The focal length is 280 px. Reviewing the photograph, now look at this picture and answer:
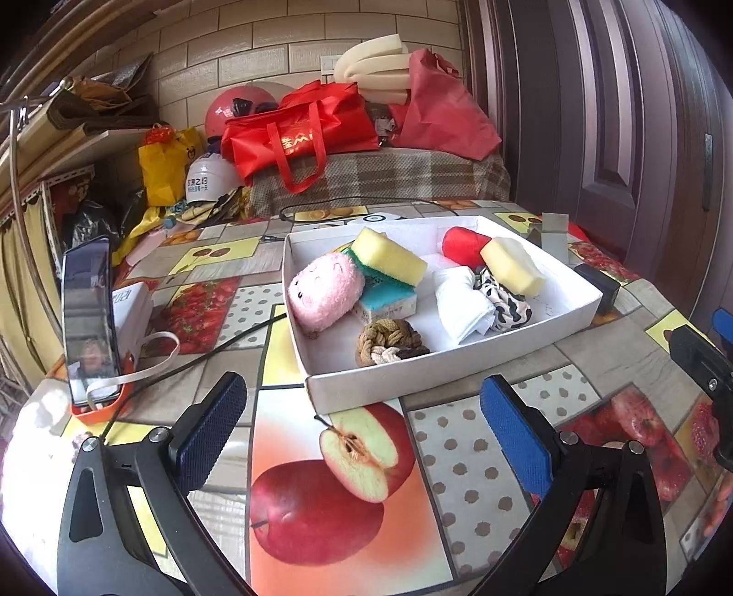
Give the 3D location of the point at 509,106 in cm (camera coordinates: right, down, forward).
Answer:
(44.9, -59.2, 62.6)

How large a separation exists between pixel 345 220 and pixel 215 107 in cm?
59.8

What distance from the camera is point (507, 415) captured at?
0.270 ft

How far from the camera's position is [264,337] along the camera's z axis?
251 millimetres

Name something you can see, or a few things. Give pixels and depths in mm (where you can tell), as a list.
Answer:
- blue-topped sponge (390,305): 235 mm
- shallow white box (412,383): 180 mm
- black cable (220,349)
- folded white cloth (461,303): 221 mm
- knotted brown rope (390,342)
- pink plush toy (328,291): 216 mm

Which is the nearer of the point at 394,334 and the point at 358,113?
the point at 394,334

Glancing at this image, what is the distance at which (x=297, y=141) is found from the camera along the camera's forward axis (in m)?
0.600

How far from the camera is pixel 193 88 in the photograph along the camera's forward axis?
2.283 ft

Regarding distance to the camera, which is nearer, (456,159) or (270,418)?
(270,418)

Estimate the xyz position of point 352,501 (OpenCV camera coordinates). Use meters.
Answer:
(-0.005, 0.111, 0.128)

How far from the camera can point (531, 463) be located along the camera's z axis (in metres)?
0.062

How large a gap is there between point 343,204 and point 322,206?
0.056 metres

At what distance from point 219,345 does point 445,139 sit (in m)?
0.701

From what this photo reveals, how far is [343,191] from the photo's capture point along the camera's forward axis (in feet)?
2.304

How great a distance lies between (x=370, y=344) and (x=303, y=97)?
71.1cm

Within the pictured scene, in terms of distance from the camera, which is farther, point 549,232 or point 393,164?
point 393,164

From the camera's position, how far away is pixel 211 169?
2.272ft

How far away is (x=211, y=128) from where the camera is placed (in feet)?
2.127
